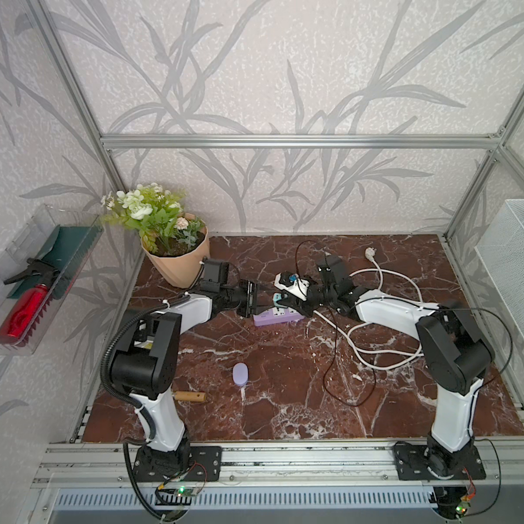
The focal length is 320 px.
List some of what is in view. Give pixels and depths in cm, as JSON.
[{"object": "black usb charging cable", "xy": [367, 402], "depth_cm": 84.3}, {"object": "green garden fork wooden handle", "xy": [188, 396], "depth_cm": 83.2}, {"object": "aluminium base rail", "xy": [523, 463], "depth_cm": 76.3}, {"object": "artificial white flower plant", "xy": [155, 212], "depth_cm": 88.7}, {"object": "red spray bottle", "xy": [26, 307], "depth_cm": 61.2}]
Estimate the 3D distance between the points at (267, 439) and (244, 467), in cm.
7.9
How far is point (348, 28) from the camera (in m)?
0.77
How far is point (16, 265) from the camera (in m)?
0.68
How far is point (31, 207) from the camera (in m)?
0.73
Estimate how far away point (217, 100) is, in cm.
88.8
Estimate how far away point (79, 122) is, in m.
0.89
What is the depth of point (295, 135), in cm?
96.5
